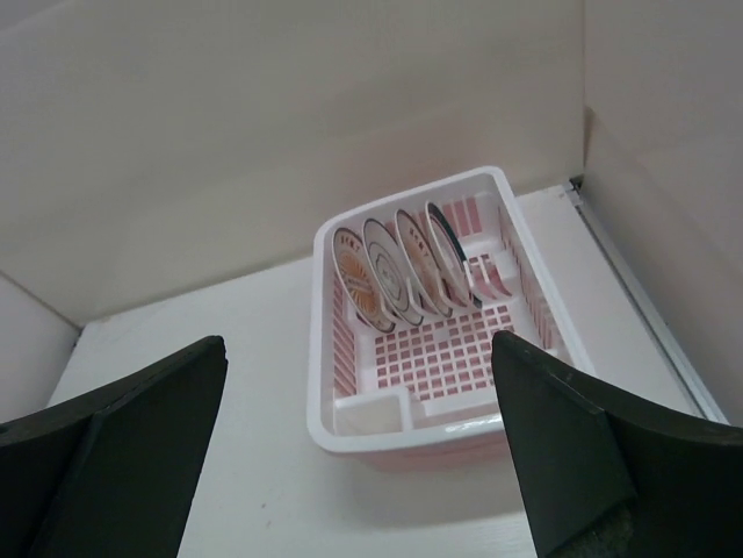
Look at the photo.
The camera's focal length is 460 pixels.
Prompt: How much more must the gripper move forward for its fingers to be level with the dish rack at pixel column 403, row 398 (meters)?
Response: 0.167 m.

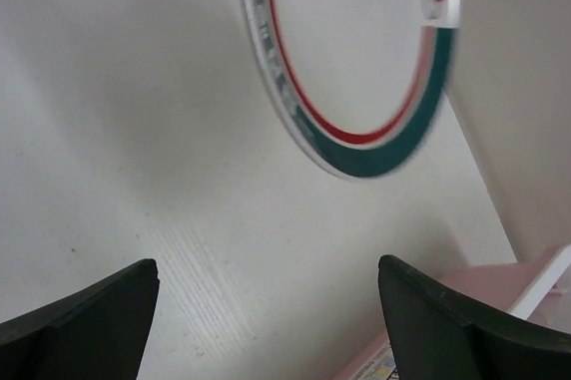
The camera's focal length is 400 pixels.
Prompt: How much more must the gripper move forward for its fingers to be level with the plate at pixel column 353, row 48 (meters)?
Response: 0.107 m.

